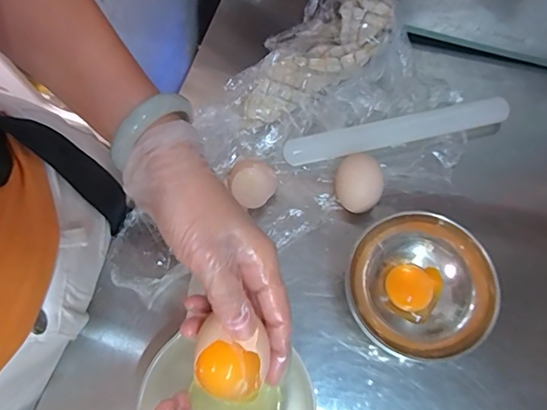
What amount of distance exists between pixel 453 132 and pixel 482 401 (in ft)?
0.79

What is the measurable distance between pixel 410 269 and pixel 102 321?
0.935 feet

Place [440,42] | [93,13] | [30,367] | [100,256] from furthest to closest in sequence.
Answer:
[440,42] → [100,256] → [30,367] → [93,13]

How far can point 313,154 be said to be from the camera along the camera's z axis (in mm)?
475

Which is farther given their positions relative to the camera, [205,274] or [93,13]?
[93,13]

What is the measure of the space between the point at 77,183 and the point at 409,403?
324 mm

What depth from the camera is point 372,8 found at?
45.8cm

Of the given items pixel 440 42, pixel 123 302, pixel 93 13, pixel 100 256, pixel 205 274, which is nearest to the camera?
pixel 205 274

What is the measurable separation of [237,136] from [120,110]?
19.0 cm

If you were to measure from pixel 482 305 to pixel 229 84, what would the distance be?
0.29m

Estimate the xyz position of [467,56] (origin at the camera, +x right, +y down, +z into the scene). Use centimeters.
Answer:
(21.2, -16.4, 53.3)

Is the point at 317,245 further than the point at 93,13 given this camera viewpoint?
Yes

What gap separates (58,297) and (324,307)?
0.731ft

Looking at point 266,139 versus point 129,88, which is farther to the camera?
point 266,139

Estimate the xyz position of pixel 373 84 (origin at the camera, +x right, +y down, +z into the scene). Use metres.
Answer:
(0.101, -0.122, 0.491)

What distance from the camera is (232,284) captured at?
0.898 feet

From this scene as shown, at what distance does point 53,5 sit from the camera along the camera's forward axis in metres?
0.29

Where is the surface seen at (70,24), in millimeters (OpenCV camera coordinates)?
(-124, -111, 289)

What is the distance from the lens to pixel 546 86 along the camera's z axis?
1.753ft

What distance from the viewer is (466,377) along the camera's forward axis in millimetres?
431

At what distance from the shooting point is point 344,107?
48.3 centimetres

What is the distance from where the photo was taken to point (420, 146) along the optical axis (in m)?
0.49

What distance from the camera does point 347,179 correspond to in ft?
1.46
